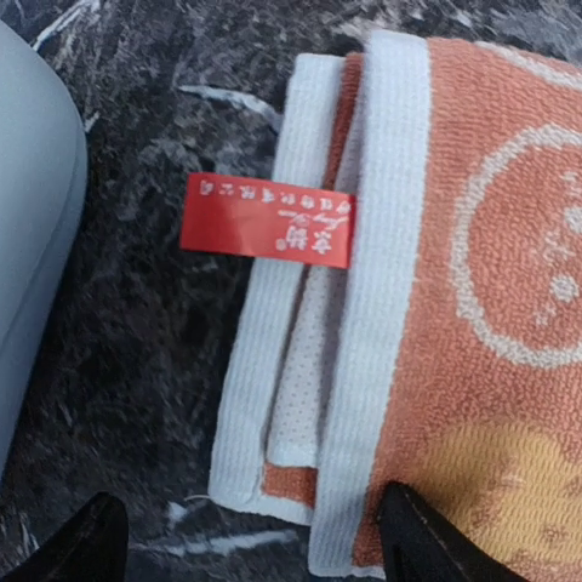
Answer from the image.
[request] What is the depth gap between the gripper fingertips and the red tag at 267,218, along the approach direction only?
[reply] roughly 0.8 in
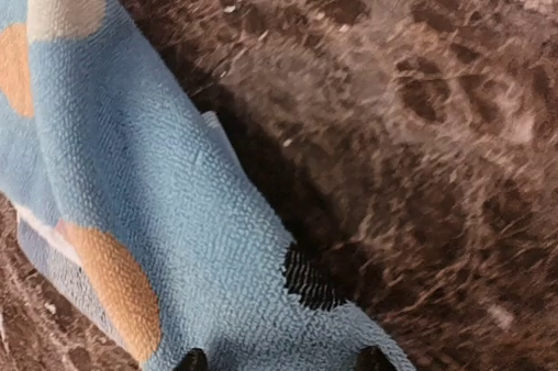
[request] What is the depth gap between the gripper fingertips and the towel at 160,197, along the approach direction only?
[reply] roughly 0.9 in
